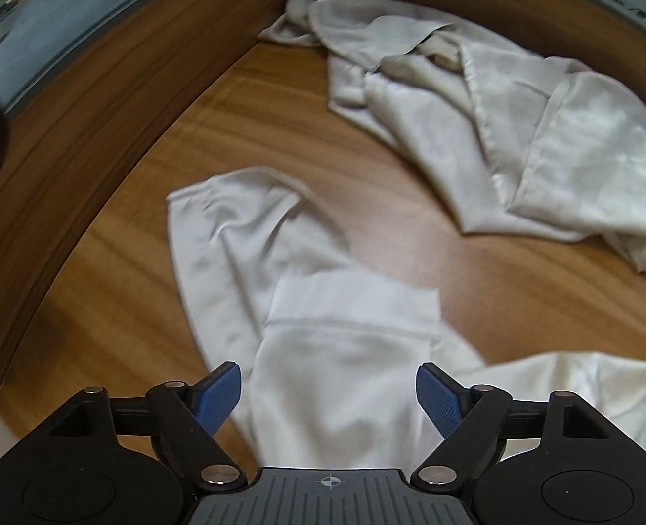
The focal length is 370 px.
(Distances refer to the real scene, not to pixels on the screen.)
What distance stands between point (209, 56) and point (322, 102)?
128mm

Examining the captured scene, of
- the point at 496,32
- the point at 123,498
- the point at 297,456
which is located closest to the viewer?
the point at 123,498

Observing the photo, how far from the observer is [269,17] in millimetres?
370

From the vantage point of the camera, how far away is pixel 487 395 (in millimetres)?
89

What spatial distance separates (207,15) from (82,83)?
148mm

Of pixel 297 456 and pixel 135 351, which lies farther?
pixel 135 351

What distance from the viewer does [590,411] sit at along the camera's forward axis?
0.233 feet

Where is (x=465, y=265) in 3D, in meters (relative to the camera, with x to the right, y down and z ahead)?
(0.105, 0.002, 0.259)

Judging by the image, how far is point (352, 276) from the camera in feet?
0.81

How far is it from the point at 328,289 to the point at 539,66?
31.2 cm

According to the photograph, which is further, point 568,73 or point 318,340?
point 568,73

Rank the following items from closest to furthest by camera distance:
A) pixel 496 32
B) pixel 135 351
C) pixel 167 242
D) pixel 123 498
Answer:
pixel 123 498 → pixel 135 351 → pixel 167 242 → pixel 496 32

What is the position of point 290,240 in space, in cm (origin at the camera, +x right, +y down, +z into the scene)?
(-2.3, -1.5, 26.6)

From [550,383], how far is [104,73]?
401mm

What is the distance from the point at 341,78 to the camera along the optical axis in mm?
331

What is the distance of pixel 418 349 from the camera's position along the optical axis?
0.737 ft

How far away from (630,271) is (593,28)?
27.8cm

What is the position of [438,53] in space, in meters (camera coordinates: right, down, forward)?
(0.110, -0.204, 0.304)

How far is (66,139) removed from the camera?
0.712 ft

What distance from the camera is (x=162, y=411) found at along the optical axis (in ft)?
0.26

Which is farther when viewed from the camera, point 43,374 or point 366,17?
point 366,17

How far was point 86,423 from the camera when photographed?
0.07m
